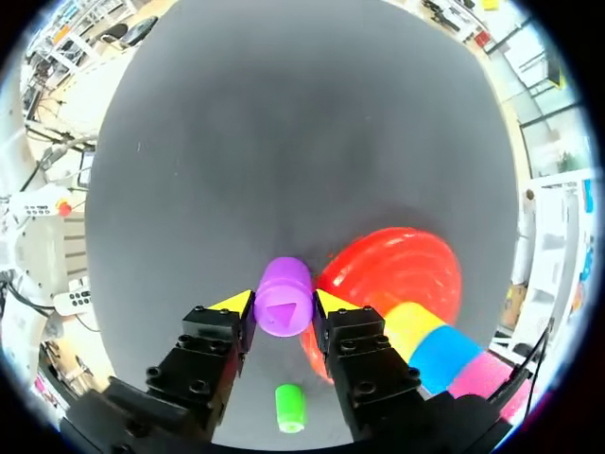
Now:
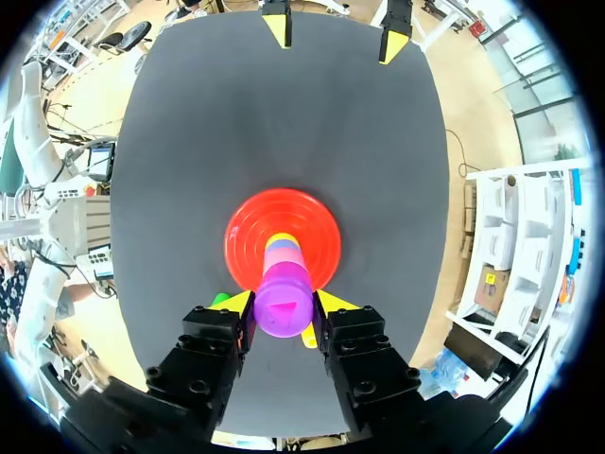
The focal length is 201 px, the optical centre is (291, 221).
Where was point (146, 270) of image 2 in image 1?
[149, 346]
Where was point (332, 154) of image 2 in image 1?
[452, 174]
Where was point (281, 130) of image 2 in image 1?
[391, 126]
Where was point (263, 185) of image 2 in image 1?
[374, 219]
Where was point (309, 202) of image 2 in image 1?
[443, 249]
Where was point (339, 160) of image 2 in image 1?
[459, 183]
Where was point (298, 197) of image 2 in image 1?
[432, 241]
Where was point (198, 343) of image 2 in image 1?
on the gripper
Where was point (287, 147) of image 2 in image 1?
[404, 155]
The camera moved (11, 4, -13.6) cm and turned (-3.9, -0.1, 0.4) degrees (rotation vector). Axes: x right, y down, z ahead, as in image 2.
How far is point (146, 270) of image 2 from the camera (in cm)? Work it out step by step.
In image 1: (149, 346)
Lens distortion: too large to triangulate
Depth by eye ~ 29.4 cm
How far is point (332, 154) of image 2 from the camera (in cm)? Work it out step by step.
In image 1: (452, 174)
Lens distortion: too large to triangulate
Depth by eye ~ 29.1 cm
